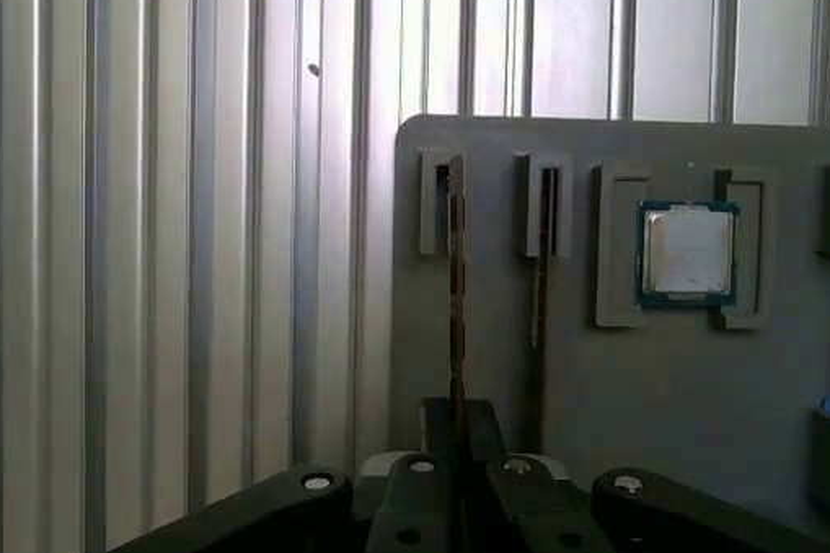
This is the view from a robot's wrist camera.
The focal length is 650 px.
Query: Before the grasp: does the square processor at x=685, y=265 fit within a 2 cm grip aperture?
(1) No
(2) Yes
Result: 1
Query: Say the depth of the square processor at x=685, y=265.
(1) 23 cm
(2) 4 cm
(3) 13 cm
(4) 7 cm
Result: 1
